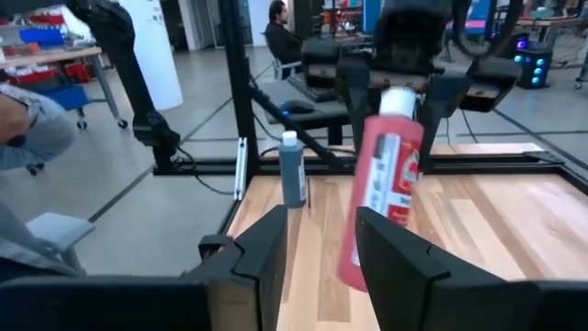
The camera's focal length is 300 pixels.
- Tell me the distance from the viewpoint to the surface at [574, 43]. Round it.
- 4.7 m
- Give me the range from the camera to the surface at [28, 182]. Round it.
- 2.6 m
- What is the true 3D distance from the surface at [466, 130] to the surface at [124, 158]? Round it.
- 3.6 m
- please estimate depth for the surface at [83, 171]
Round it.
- 2.7 m
